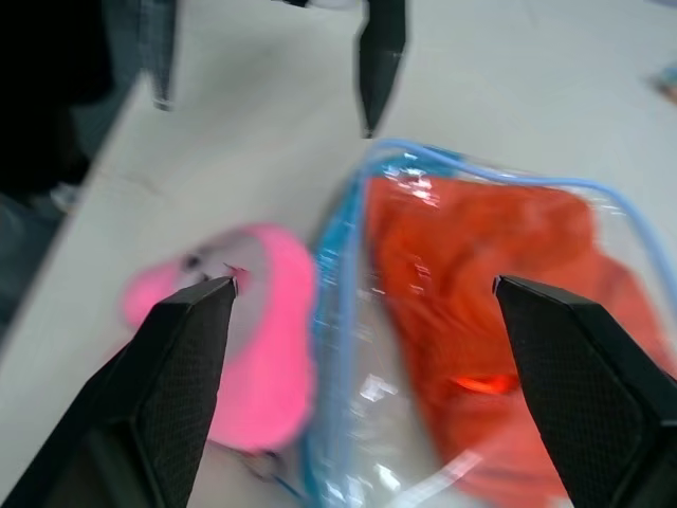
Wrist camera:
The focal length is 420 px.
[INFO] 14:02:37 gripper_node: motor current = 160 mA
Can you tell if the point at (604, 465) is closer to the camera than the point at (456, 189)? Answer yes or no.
Yes.
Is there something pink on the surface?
Yes, a pink and grey soft-looking item lies on it.
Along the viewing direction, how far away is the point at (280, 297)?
Approximately 16.8 centimetres.
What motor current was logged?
The logged motor current was 160 mA.
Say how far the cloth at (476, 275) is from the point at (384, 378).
Approximately 7.2 centimetres.
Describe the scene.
A pale surface holds a pink and grey plush-looking item beside a clear bag with blue edging. The bag has crumpled orange-red material in it. Two black gripper fingers reach in from the bottom, and dark pointed objects show near the top.
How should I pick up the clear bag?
Pinch it gently by its blue edging and lift slowly, so the thin plastic doesn't tear or slip.
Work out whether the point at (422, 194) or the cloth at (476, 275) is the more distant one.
The point at (422, 194).
